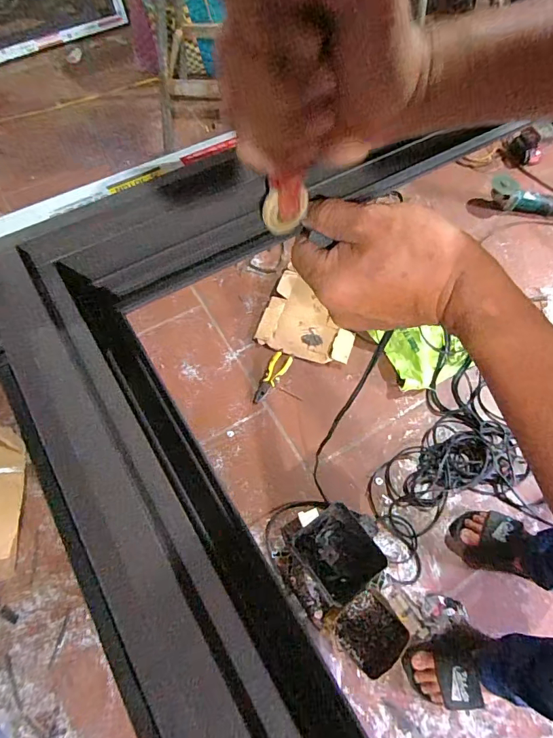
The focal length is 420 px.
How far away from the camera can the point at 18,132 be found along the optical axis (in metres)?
1.706

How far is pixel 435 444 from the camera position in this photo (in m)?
1.086

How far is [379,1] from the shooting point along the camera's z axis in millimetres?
169

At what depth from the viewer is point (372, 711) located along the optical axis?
84.0 cm

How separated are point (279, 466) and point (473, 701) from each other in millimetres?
609

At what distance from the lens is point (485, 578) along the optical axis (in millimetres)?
947

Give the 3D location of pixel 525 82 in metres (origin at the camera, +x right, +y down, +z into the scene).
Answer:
(0.142, -0.163, 0.236)

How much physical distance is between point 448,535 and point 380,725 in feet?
1.326

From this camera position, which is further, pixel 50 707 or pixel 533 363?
pixel 50 707

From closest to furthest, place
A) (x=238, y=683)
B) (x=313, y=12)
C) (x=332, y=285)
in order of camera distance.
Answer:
(x=238, y=683) < (x=313, y=12) < (x=332, y=285)

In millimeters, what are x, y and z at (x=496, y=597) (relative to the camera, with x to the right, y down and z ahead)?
(489, 507, 919)

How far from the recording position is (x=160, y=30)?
1605 mm

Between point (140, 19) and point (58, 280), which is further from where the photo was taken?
point (140, 19)

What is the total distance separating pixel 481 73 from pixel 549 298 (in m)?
1.295

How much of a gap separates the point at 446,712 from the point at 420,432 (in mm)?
591

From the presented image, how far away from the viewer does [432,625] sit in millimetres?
893

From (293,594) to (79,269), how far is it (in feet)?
2.956

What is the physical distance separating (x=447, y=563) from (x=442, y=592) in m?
0.067

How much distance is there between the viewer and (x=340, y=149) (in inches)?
9.25

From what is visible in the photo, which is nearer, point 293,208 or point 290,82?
point 290,82

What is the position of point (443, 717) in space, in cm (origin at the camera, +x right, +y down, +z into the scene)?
(33.9, 70.2, 83.7)

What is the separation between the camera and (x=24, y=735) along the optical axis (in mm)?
850

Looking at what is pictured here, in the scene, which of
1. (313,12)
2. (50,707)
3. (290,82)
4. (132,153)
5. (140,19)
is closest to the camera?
(313,12)
